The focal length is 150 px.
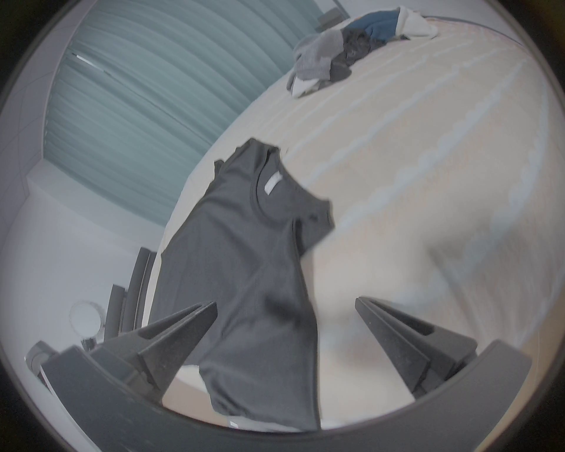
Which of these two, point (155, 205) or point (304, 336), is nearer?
point (304, 336)

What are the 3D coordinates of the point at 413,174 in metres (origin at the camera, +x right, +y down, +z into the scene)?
(0.107, -0.042, 0.097)

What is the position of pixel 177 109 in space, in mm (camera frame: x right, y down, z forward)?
(-988, -1099, 1040)

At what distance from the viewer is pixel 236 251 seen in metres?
0.199

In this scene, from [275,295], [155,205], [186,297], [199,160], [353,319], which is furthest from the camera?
[155,205]

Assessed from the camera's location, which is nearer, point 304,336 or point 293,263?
point 304,336

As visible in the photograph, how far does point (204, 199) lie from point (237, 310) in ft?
1.149

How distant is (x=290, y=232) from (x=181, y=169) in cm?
195.2

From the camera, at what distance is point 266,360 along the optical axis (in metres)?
0.104

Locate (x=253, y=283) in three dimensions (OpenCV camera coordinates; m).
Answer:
(-0.030, 0.060, 0.153)

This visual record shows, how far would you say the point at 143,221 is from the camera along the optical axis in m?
1.854

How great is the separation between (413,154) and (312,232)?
0.118 m

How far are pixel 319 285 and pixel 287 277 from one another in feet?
0.097

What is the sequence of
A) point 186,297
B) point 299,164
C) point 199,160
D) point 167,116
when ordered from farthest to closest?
1. point 199,160
2. point 167,116
3. point 186,297
4. point 299,164

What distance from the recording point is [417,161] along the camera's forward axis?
0.097 metres

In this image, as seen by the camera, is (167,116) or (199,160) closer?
(167,116)

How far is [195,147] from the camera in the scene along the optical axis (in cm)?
137.8

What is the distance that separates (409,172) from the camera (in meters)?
0.100

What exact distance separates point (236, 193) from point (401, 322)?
0.937ft

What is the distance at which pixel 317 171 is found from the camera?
0.171 metres

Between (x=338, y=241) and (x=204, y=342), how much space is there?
0.216 m

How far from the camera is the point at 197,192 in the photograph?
580 millimetres

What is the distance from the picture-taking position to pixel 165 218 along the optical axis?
204.5 cm
